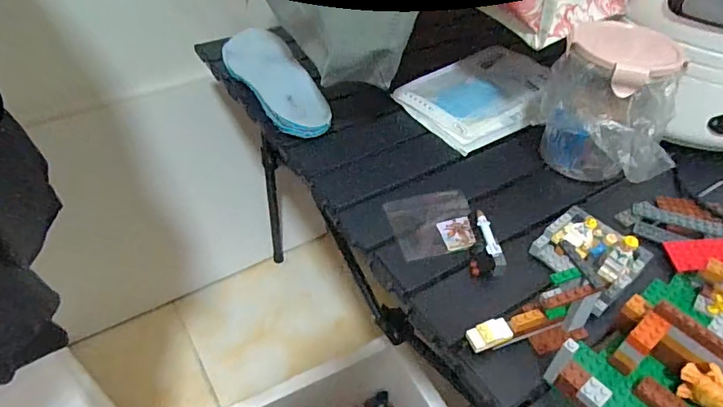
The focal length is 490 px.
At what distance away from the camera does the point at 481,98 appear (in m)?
0.63

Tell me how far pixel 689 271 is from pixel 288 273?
74.2 cm

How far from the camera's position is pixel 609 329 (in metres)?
0.40

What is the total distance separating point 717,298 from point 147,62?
872 mm

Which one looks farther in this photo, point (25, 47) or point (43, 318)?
point (25, 47)

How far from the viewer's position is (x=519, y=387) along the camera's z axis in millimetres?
366

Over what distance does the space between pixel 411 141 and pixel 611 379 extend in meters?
0.32

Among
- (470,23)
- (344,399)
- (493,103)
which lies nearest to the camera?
(493,103)

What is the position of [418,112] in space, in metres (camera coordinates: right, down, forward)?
(0.069, -0.112, 0.595)

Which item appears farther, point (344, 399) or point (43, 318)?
point (344, 399)

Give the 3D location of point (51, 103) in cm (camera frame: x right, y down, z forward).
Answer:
(-49.1, -15.9, 77.1)

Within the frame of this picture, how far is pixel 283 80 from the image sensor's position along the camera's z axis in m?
0.64

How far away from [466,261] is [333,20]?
0.26 meters

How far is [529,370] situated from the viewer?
1.224ft

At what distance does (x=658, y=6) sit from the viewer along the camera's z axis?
1.637 feet

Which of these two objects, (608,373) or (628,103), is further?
(628,103)

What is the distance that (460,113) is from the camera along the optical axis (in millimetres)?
600

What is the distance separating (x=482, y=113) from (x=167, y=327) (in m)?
0.70

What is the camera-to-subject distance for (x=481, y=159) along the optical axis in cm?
55.7

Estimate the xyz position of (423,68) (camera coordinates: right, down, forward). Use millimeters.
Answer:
(86, -188, 678)

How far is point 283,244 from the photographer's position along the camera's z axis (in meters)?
1.05

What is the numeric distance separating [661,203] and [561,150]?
11.2 centimetres

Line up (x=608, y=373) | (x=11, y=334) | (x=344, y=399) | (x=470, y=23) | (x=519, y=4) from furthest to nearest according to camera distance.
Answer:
1. (x=344, y=399)
2. (x=470, y=23)
3. (x=519, y=4)
4. (x=11, y=334)
5. (x=608, y=373)
